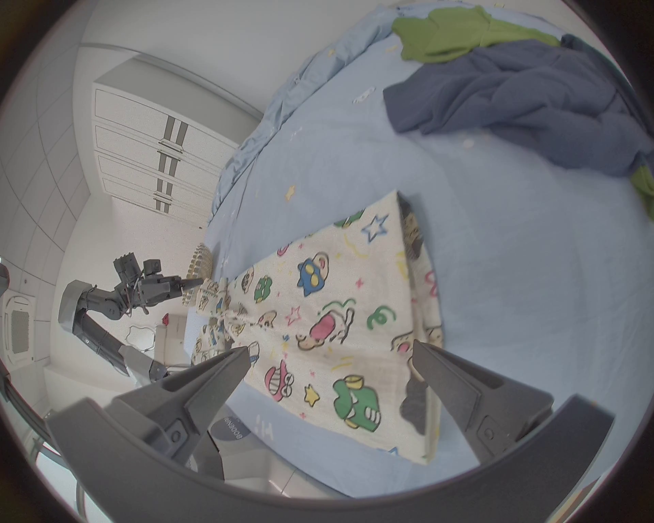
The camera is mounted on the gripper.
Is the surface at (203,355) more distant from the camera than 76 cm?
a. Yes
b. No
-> b.
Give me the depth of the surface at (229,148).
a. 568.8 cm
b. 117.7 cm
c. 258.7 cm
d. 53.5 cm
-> b.
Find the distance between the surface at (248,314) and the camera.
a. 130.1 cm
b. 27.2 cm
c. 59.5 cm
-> b.
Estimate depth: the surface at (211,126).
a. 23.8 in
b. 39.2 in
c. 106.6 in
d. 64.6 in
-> b.
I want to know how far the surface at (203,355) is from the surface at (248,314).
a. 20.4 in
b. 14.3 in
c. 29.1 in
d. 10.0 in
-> d.
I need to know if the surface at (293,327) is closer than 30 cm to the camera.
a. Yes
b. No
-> a.
